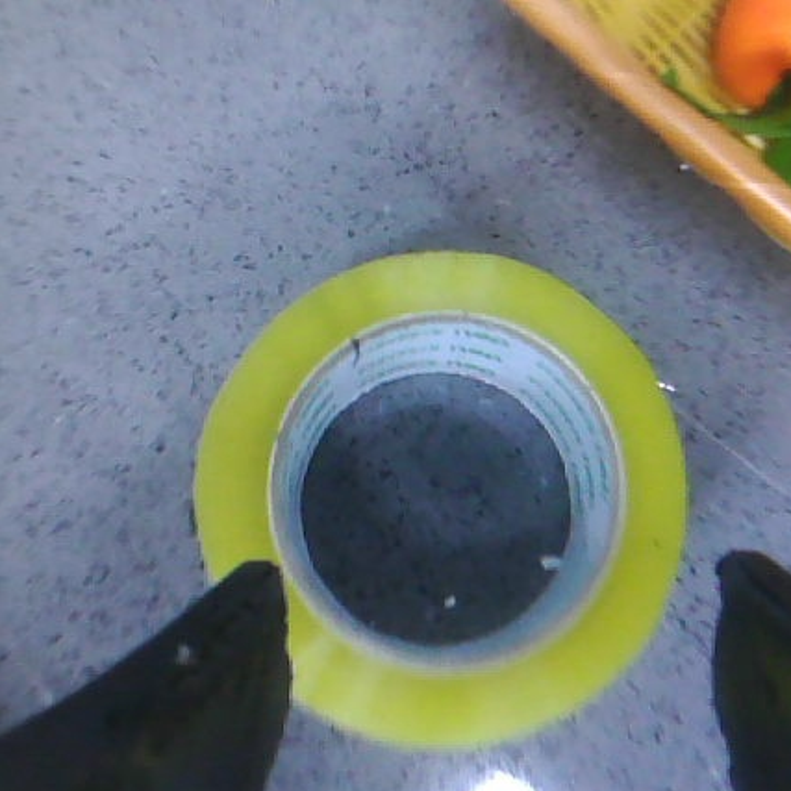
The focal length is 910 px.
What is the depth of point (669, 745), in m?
0.25
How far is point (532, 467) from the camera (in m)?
0.26
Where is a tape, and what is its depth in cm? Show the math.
Position in the image: (489, 321)
Opposite edges: (308, 295), (588, 697)
Size in pixels = √((588 - 308)² + (697 - 295)²) = 490 px
Actual size ≈ 11.1 cm
Depth = focal length × actual size / size in pixels = 910 × 11.1 / 490 = 20.6 cm
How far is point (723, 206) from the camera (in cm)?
28.2
